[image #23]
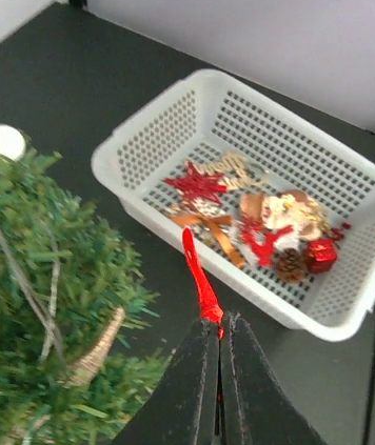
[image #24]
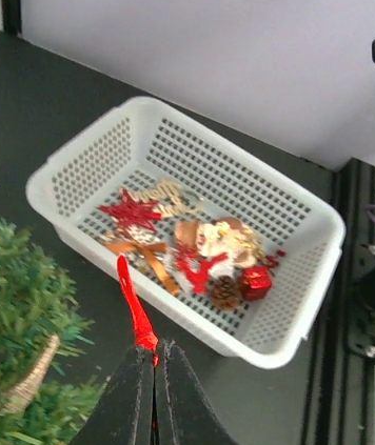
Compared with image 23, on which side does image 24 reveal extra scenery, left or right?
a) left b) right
b)
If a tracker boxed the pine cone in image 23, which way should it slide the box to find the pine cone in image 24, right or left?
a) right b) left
b)
